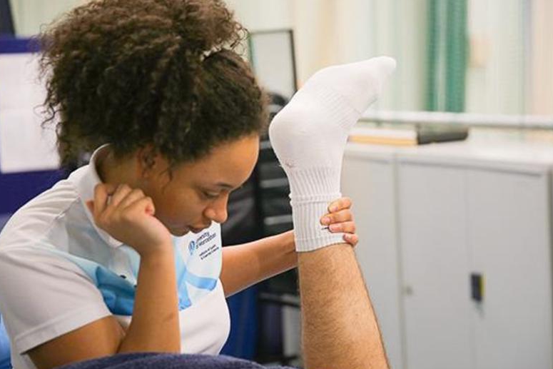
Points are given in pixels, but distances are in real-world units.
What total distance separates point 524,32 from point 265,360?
1.40m

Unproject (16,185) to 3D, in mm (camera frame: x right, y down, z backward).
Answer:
(-593, 3, -2362)

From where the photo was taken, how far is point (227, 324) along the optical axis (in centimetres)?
138

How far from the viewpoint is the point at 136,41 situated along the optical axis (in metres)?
1.12

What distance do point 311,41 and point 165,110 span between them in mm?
2419

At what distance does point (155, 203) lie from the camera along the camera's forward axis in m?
1.18

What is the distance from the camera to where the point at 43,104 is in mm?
1214

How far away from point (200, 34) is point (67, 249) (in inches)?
11.3

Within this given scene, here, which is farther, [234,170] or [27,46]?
[27,46]

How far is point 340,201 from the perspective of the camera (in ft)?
5.01

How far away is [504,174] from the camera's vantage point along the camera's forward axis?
8.25ft

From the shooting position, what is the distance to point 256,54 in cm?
322

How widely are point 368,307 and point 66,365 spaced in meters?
0.54

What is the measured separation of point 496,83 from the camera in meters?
2.83

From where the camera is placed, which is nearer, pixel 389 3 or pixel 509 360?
pixel 509 360

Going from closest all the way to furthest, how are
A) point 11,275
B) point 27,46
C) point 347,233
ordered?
point 11,275
point 347,233
point 27,46

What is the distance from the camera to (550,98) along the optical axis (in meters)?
2.68

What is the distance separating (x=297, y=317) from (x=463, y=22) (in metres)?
1.17

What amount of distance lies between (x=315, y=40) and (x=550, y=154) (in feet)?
3.76

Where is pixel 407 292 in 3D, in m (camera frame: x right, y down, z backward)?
(0.36, 0.30, -2.87)

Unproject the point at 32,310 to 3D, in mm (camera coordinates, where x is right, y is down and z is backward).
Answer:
(-263, 135, -1119)

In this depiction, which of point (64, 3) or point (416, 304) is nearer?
point (416, 304)

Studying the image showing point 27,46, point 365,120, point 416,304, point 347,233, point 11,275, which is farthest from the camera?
point 365,120
